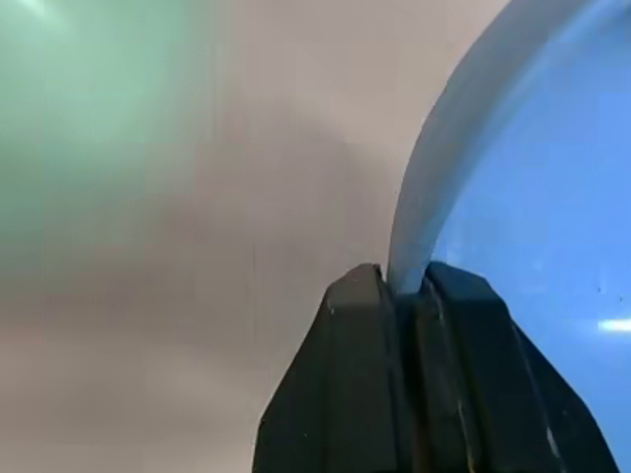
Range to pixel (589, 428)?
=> Approximately 6 centimeters.
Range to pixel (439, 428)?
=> Approximately 6 centimeters.
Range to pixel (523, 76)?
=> Approximately 7 centimeters.
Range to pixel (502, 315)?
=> Approximately 7 centimeters.
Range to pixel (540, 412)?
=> Approximately 6 centimeters.
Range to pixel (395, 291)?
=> Approximately 9 centimeters.
